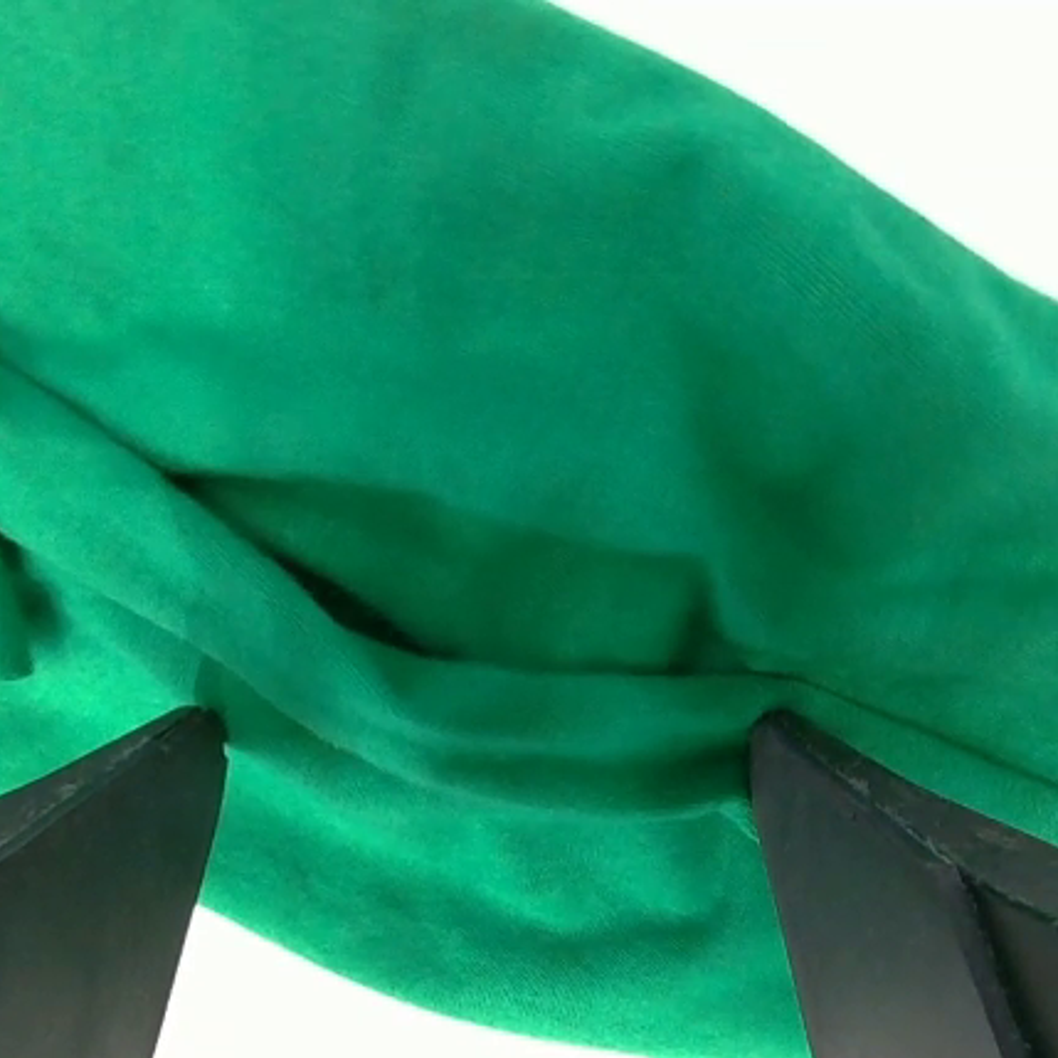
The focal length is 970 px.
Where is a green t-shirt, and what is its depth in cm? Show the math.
Position in the image: (420, 388)
Edges: (307, 954), (670, 66)
Span in pixels = √((670 − 307)² + (954 − 66)²) = 959 px
Physical span ≈ 14.1 cm
Distance from the camera = focal length × physical span ÷ span in pixels = 970 × 14.1 ÷ 959 = 14.3 cm
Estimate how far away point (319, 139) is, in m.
0.127
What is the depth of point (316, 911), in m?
0.157
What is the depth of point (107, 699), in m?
0.155
